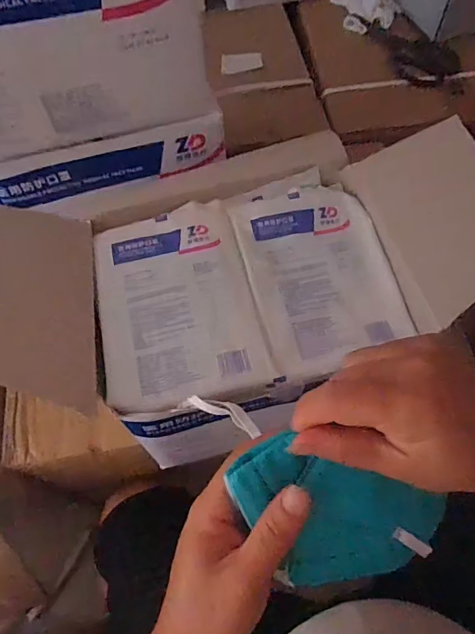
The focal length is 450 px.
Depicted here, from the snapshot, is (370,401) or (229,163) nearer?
(370,401)

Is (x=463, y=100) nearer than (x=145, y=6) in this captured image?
No

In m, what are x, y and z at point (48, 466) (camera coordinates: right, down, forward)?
(-0.207, 0.166, 0.499)

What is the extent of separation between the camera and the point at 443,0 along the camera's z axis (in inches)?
29.06

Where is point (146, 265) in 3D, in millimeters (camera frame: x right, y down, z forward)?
(-78, -43, 393)

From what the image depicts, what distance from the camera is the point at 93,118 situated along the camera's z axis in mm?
436

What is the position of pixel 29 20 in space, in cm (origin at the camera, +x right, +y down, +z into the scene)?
(-15.5, -22.1, 35.5)

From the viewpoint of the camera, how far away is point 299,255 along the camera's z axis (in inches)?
16.21

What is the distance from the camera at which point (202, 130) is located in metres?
0.481

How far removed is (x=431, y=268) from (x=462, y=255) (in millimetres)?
26

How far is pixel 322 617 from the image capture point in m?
0.371

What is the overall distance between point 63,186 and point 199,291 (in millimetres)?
225

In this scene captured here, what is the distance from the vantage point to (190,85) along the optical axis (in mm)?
437

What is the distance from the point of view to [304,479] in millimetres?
236

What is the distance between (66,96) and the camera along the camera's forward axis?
0.412m

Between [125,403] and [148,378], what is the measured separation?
0.026 metres

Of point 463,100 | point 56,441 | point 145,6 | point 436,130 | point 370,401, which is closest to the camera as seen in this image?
point 370,401

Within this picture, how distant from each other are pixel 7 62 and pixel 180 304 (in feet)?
0.766

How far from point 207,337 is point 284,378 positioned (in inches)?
2.75

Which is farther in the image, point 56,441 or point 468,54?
point 468,54

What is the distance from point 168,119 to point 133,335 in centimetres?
22.7

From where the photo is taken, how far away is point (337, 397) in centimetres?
20.8

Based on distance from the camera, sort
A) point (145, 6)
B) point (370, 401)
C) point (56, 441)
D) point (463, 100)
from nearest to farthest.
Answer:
point (370, 401)
point (145, 6)
point (56, 441)
point (463, 100)
